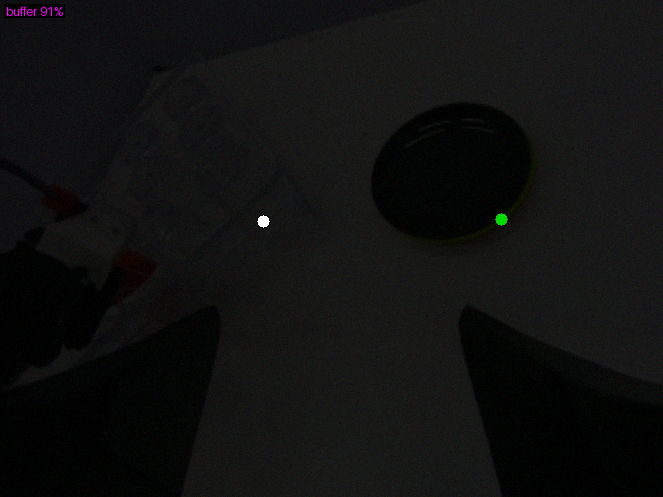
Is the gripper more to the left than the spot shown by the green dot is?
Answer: yes
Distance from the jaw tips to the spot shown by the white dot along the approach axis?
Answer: 256 mm
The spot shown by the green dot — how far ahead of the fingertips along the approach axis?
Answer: 163 mm
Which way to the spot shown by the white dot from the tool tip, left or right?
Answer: left
